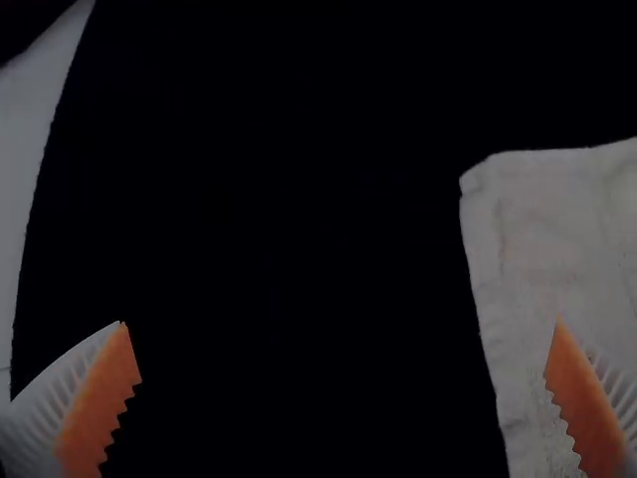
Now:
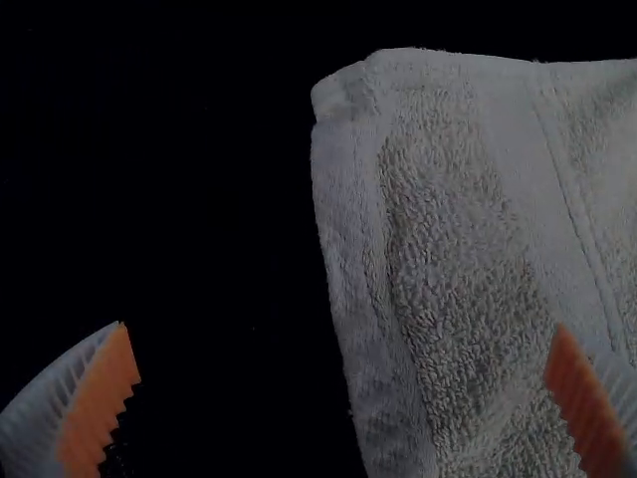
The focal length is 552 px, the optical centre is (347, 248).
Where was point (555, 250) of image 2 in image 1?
[592, 251]
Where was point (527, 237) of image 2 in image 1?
[575, 245]
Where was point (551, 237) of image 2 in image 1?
[590, 244]
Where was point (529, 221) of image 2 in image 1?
[576, 237]
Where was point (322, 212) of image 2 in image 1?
[465, 240]
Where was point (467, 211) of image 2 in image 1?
[540, 234]
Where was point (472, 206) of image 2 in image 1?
[543, 231]
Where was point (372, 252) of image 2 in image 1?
[491, 257]
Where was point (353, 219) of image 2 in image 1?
[481, 242]
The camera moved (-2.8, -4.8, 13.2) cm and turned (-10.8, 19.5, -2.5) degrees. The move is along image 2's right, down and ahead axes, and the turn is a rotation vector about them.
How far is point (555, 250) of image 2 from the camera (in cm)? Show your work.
Same point in image 1: (592, 251)
Lens distortion: too large to triangulate
Depth ≈ 15.5 cm
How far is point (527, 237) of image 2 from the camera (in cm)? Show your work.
Same point in image 1: (575, 245)
Lens distortion: too large to triangulate
Depth ≈ 15.5 cm
